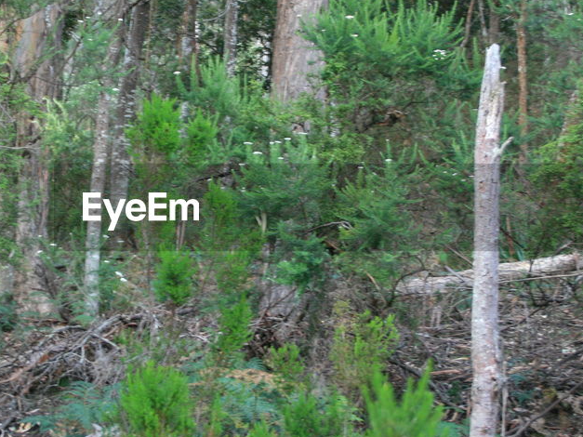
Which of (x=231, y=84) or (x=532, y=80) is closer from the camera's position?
(x=231, y=84)

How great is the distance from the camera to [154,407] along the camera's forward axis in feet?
14.6

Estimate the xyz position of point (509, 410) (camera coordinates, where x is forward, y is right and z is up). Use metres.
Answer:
(7.95, 1.76, -1.55)

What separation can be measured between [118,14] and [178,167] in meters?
3.64

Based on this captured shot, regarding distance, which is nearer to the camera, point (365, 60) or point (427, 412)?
point (427, 412)

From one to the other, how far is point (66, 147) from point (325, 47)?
2.54m

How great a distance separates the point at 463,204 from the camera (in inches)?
324

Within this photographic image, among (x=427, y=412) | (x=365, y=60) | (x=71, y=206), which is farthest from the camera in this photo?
(x=71, y=206)

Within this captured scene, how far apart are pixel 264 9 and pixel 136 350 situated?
42.5ft

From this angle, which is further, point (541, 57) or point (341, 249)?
point (541, 57)

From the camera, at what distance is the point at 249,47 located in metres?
18.8

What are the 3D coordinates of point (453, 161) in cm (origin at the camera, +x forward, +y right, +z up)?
(804, 133, 47)

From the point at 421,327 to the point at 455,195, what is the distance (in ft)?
4.13

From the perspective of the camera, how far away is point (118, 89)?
9.89m

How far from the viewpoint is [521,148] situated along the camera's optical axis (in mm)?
8594

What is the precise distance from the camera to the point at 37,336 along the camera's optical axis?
885 cm

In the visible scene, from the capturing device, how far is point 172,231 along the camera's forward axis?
6138 mm

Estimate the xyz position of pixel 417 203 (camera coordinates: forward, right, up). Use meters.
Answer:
(8.09, 1.04, 0.13)

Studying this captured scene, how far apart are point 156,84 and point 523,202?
899 centimetres

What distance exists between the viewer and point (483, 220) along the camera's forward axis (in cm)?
479

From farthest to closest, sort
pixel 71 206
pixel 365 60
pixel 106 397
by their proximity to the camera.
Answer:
pixel 71 206 > pixel 365 60 > pixel 106 397

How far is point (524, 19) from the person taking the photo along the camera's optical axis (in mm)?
9866

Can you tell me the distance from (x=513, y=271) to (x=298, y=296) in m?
1.79
